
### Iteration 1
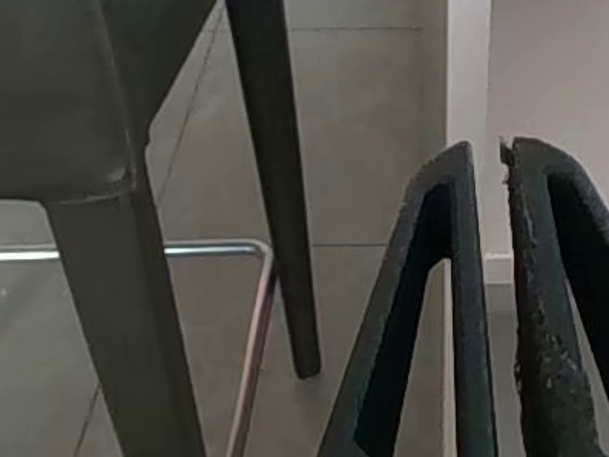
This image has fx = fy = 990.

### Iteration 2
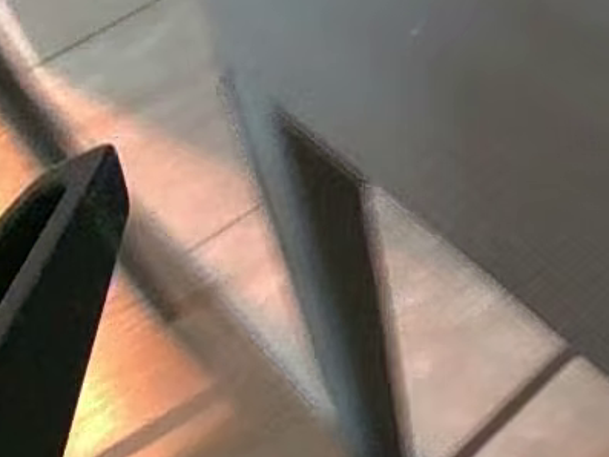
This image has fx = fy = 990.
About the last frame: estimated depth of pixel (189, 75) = 131 cm
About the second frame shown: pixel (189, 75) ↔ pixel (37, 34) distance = 29 cm
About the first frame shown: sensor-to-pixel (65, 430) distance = 100 cm
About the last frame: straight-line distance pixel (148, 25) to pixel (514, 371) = 79 cm
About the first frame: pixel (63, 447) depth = 98 cm
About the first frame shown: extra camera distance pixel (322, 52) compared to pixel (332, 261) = 38 cm
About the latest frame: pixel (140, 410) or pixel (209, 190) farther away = pixel (209, 190)
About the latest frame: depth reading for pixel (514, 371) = 90 cm
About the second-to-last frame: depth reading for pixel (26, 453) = 98 cm
